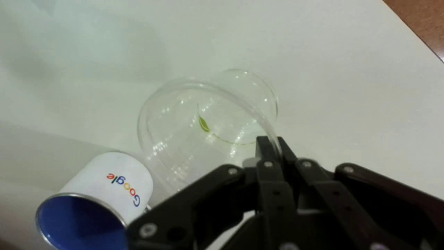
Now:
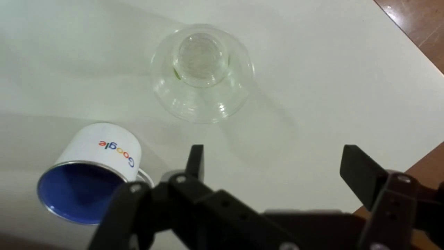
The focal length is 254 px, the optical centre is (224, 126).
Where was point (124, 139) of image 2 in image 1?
[134, 173]
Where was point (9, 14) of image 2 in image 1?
[46, 39]
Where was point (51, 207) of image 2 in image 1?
[47, 236]
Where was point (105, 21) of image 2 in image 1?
[133, 53]
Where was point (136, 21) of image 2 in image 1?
[164, 56]
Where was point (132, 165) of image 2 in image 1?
[137, 204]
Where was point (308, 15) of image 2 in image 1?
[352, 66]
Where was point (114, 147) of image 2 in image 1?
[122, 182]
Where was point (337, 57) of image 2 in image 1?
[383, 115]
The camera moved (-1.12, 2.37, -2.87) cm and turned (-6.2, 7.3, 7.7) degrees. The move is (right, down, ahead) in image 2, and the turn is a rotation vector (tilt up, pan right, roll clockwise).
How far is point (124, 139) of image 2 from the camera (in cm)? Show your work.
Match in image 1: (134, 173)
Lens distortion: small
Without the rotation = (134, 173) rotated by (6.2, -7.3, -7.7) degrees = (103, 161)
Shift in y = 161 - 139 = 22 px
Pixels from centre = 161 - 126 = 35 px
Depth = (focal length × move down - pixels from centre × move ahead) / shift = (254 × 2.37 - 35 × (-2.87)) / 22 = (601.98 - (-100.45)) / 22 = 702.43 / 22 = 31.9 cm
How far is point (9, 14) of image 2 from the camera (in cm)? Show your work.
Match in image 1: (46, 39)
Lens distortion: small
Without the rotation = (46, 39) rotated by (6.2, -7.3, -7.7) degrees = (-31, 26)
Shift in x = -31 - 9 = -40 px
Pixels from centre = -31 - 224 = -255 px
Depth = (focal length × move right - pixels from centre × move ahead) / shift = (254 × (-1.12) - (-255) × (-2.87)) / (-40) = (-284.48 - 731.85) / (-40) = -1016.33 / (-40) = 25.4 cm
